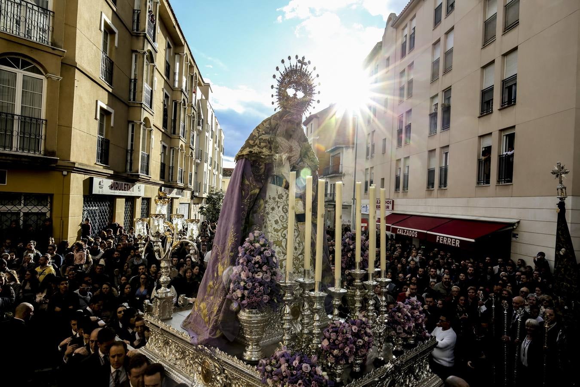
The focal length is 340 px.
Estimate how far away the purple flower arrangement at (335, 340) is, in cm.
242.2
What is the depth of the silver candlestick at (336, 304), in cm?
255.7
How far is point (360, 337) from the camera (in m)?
2.500
